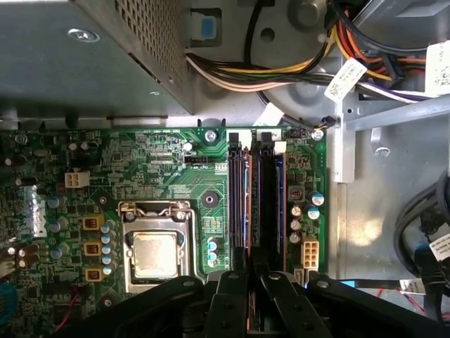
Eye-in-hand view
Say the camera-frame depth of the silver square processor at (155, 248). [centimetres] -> Around 19.1 cm.
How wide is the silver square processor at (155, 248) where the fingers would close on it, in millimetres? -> Around 30 mm.
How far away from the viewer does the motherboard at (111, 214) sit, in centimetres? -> Around 19.5 cm.
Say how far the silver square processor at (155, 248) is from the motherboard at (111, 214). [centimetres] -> Around 3.9 cm.
